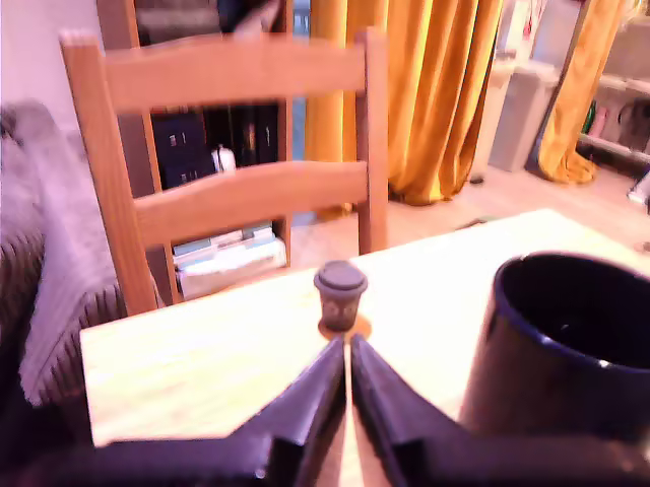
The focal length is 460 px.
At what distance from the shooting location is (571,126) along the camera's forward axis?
2350mm

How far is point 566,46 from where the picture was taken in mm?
2275

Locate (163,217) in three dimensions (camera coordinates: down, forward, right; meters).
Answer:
(-0.030, 0.460, -0.166)

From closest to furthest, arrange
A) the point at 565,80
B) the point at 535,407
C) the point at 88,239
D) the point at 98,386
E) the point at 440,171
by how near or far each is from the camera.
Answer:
the point at 535,407, the point at 98,386, the point at 88,239, the point at 440,171, the point at 565,80

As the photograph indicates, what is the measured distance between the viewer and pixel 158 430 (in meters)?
0.245

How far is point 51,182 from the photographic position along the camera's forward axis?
53.6 cm

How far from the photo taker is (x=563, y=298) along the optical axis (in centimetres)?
23.5

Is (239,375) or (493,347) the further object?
(239,375)

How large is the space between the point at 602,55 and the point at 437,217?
1.124 metres

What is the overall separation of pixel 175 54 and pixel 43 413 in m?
0.491

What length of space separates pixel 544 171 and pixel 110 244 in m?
2.477

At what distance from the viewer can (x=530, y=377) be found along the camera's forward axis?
0.598 feet

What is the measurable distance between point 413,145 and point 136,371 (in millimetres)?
1914

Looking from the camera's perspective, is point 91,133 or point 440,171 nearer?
point 91,133

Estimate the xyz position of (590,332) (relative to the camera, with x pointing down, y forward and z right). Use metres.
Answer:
(0.043, 0.234, 0.133)

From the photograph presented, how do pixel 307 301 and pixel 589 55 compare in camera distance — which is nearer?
pixel 307 301

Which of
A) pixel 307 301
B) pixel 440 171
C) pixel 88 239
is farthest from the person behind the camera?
pixel 440 171

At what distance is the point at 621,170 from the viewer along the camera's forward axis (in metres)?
2.596

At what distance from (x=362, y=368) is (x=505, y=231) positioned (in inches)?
15.01

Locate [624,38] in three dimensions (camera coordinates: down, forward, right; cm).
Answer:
(-107.4, 234.0, 151.2)

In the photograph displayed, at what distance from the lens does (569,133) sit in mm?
2370

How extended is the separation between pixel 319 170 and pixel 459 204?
172.2 centimetres

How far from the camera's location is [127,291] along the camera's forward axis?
468 mm
